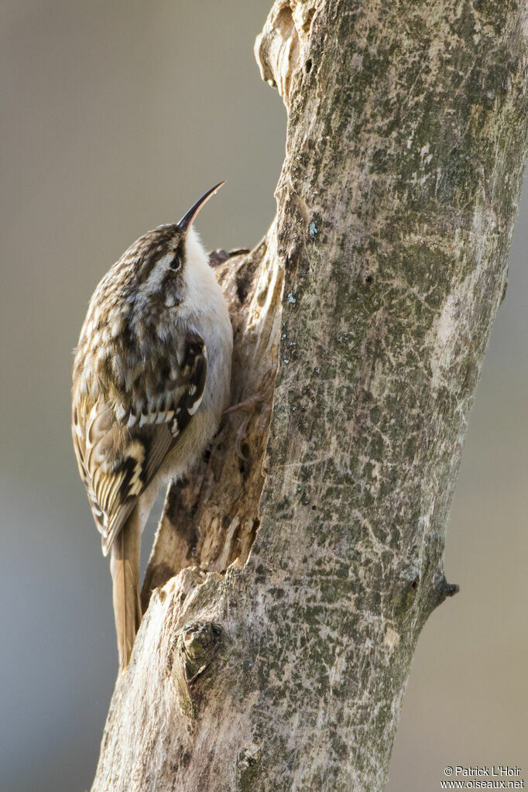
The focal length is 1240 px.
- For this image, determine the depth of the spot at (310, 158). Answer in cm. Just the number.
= 22.8
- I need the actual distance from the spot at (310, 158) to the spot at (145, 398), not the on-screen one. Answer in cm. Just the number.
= 9.2
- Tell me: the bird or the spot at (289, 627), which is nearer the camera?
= spot at (289, 627)
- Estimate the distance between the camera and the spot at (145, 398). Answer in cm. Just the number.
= 30.0
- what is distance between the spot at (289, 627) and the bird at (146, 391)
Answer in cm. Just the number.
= 9.8
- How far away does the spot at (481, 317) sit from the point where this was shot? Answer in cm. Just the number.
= 22.6
